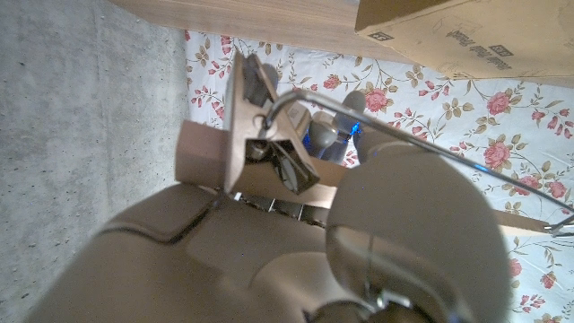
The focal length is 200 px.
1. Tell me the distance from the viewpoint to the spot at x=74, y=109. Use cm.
41.9 cm
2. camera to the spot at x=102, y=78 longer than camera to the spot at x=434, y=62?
yes
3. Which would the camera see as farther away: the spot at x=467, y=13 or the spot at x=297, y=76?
the spot at x=297, y=76
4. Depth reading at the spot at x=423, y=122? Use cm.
51.5 cm
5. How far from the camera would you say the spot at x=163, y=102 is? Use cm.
63.5 cm
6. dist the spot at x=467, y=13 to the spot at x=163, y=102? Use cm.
72.0 cm
